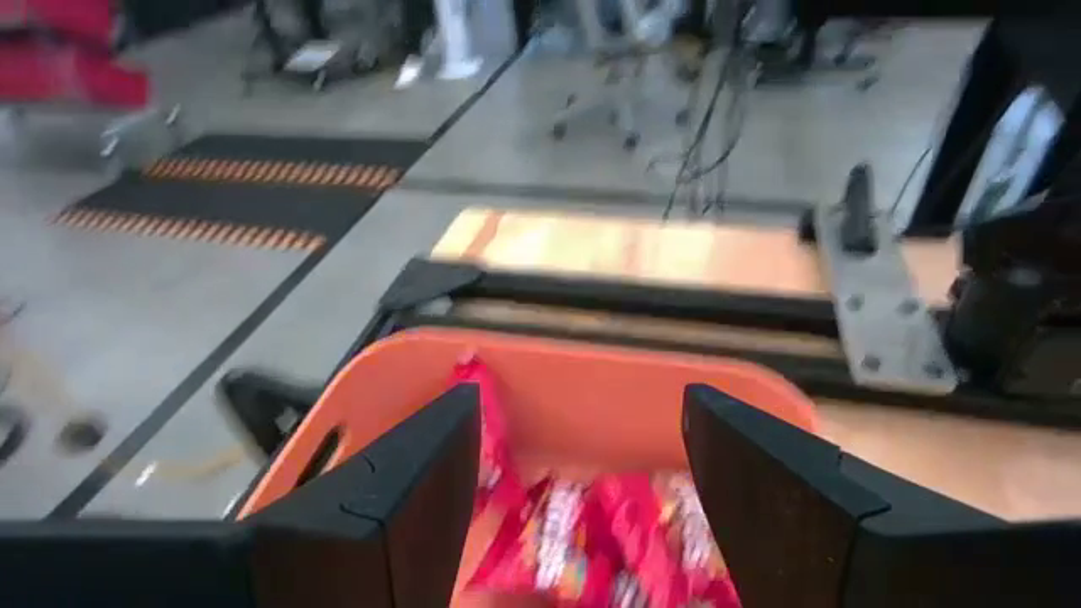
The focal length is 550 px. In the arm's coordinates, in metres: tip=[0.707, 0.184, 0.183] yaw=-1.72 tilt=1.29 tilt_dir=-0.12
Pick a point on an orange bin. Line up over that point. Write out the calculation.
Orange bin: pixel (592, 397)
Where the gripper would land: below the image
Gap right in the image ≈ -0.001 m
Gap up in the image ≈ 0.109 m
Image right, in the arm's axes = (cos(yaw), sin(yaw)) = (cos(-1.72), sin(-1.72)) = (-0.149, -0.989)
Image up, in the arm's axes = (-sin(yaw), cos(yaw)) = (0.989, -0.149)
Move = gap right · image right + gap up · image up = -0.001 · (-0.149, -0.989) + 0.109 · (0.989, -0.149) = (0.108, -0.015) m
Target = tip + move = (0.707, 0.184) + (0.108, -0.015) = (0.815, 0.169) m
Length of the move = √(0.108² + (-0.015)²) = 0.109 m
Lined up already (within 0.02 m)? 0.109 ≥ 0.02, so no
